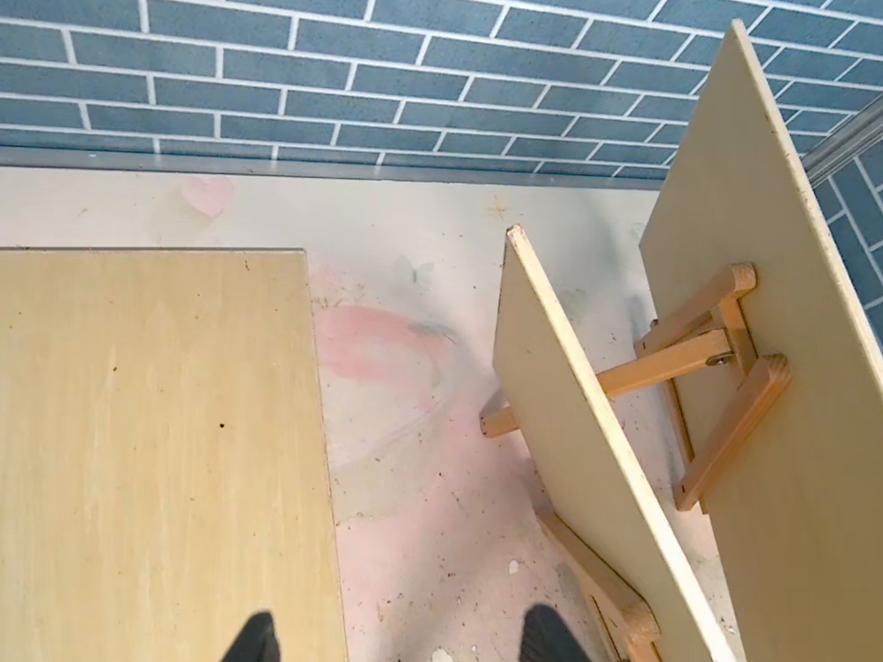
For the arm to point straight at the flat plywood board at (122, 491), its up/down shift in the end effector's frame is 10.4 inches down.
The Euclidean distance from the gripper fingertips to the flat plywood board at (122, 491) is 17.7 inches.
